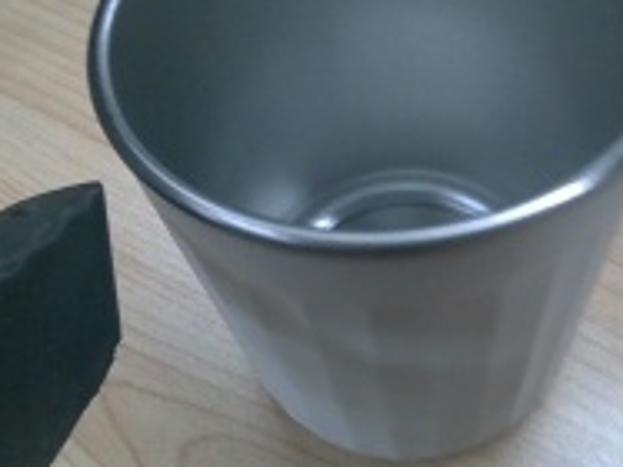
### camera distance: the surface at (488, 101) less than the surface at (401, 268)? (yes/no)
no

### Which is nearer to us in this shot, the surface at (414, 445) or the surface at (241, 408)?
surface at (414, 445)

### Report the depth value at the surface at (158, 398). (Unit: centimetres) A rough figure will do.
19

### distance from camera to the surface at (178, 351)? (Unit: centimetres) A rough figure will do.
19

